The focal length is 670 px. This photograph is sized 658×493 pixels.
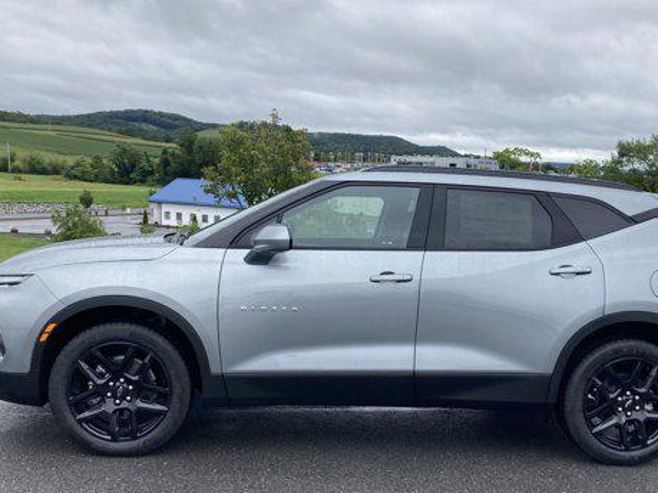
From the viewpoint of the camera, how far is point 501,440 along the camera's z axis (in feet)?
14.4

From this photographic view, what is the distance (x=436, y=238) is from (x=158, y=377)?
1846mm

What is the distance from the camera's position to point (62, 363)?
12.8ft

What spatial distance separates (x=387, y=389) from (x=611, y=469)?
57.9 inches

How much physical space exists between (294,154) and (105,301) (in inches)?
1042

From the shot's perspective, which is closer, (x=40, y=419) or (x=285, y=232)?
(x=285, y=232)

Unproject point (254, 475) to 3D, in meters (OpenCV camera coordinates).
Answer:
(-0.42, 1.30, 3.78)

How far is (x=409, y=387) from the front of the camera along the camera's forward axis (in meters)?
3.83

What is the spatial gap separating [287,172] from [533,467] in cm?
2671

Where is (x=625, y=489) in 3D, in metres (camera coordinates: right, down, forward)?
(1.68, 1.37, 3.64)

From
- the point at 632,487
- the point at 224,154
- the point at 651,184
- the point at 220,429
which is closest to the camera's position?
the point at 632,487

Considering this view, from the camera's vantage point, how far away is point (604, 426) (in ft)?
12.9

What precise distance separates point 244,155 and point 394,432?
2664cm

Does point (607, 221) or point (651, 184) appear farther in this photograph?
point (651, 184)

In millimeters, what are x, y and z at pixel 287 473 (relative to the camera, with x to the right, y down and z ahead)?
(-238, 1305, 3800)

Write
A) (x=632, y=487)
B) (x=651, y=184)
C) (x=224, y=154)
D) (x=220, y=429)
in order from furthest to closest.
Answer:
1. (x=651, y=184)
2. (x=224, y=154)
3. (x=220, y=429)
4. (x=632, y=487)

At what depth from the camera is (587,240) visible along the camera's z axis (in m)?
3.95

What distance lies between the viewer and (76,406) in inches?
157

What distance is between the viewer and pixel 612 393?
12.9 ft

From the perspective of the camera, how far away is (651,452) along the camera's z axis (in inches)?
154

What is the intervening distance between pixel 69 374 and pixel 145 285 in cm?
69

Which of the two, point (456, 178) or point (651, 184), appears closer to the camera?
point (456, 178)

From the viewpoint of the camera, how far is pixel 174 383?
390 centimetres
